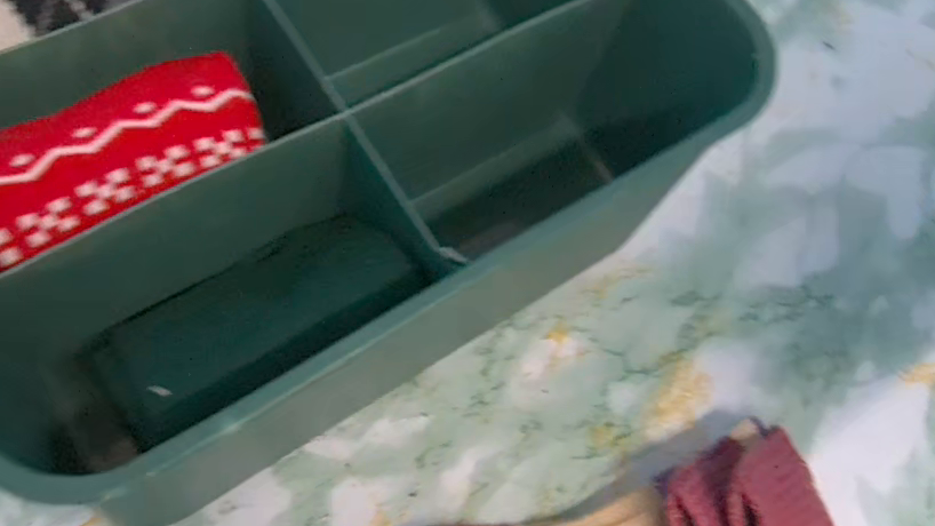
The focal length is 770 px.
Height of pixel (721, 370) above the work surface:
0.0 centimetres
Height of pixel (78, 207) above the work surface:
5.5 centimetres
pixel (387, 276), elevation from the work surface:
6.1 centimetres
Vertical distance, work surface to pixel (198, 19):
5.8 centimetres
